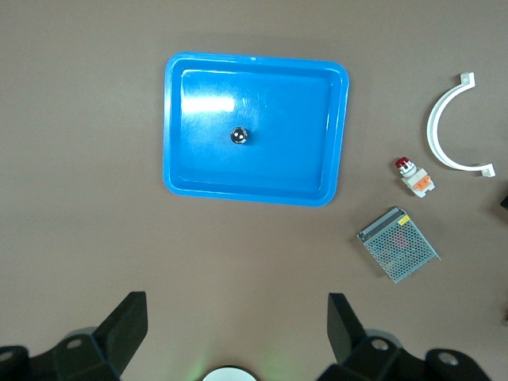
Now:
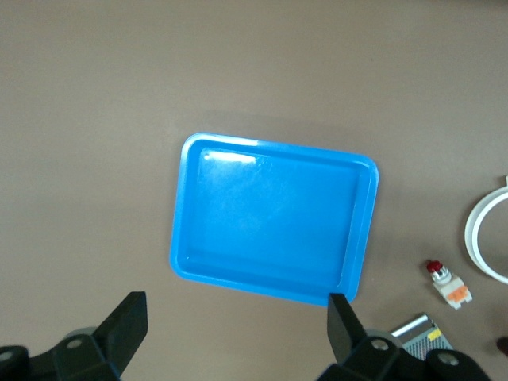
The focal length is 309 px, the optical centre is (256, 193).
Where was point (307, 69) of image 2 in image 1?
out of view
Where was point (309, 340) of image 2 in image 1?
[297, 241]
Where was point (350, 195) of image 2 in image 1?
[324, 104]
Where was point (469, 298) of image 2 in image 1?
[432, 186]
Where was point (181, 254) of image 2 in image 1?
[174, 172]
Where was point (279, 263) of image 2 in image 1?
[264, 173]
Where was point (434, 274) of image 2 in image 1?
[401, 168]
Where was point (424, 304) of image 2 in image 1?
[394, 198]
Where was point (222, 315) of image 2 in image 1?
[217, 227]
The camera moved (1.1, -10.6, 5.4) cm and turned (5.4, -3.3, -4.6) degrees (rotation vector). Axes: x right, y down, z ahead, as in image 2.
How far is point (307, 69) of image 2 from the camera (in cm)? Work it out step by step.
Match in image 1: out of view, so can't triangulate
Depth by eye ~ 51.9 cm
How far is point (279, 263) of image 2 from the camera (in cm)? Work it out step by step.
Match in image 1: (264, 173)
Lens distortion: small
Without the rotation = (264, 173) rotated by (-5.4, 3.3, 4.6) degrees = (282, 204)
Parallax in y = 204 - 263 = -59 px
Pixels from centre = 204 - 193 = 11 px
Depth = (focal length * move down - pixels from centre * move ahead) / parallax = (309 * (-10.6) - 11 * 5.4) / (-59) = (-3275.4 - 59.4) / (-59) = -3334.8 / (-59) = 56.5 cm
